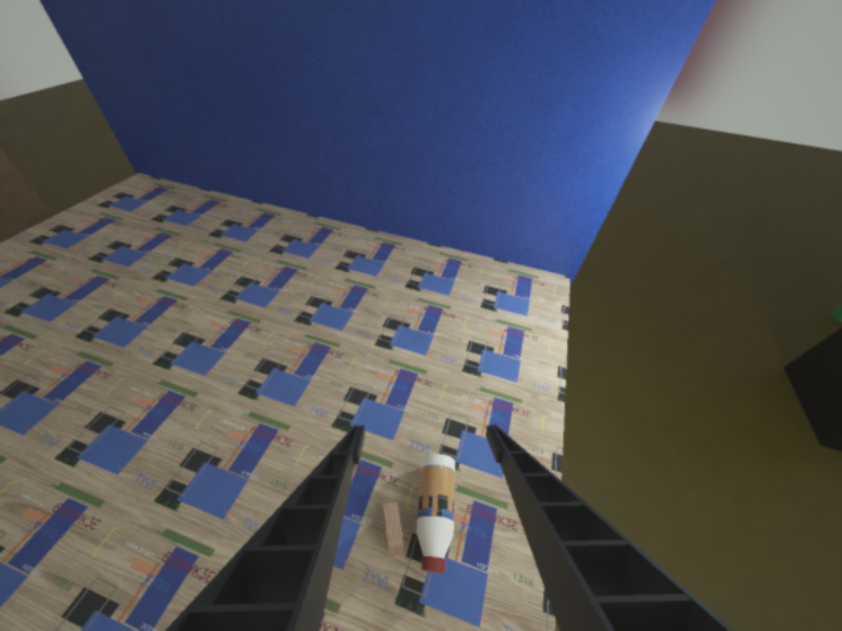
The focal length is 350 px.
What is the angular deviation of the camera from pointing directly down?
42 deg
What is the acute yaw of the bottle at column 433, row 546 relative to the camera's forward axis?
1 deg
